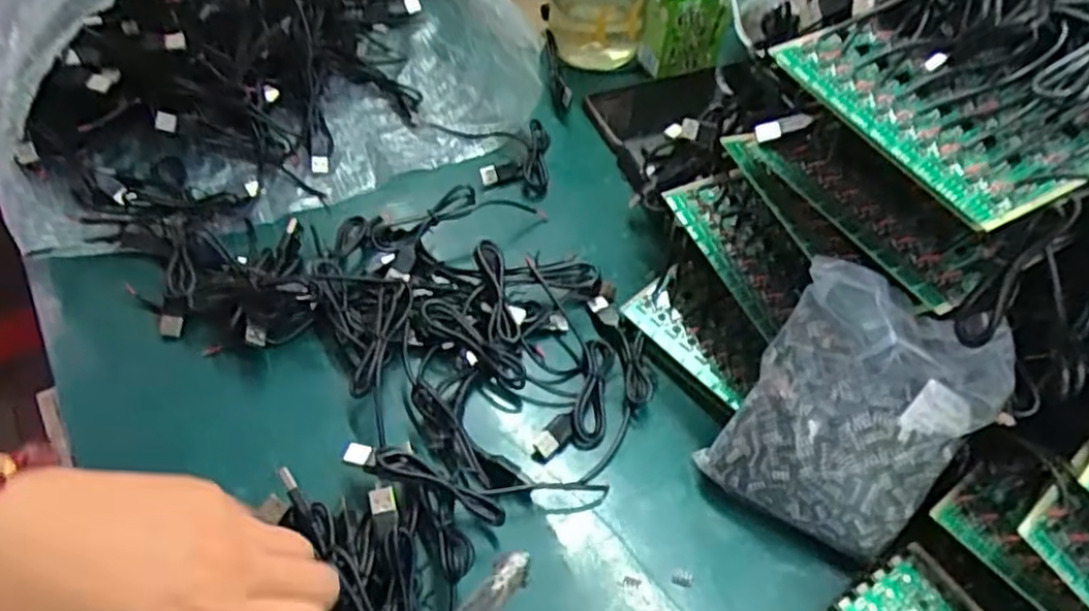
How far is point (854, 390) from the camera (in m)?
0.40
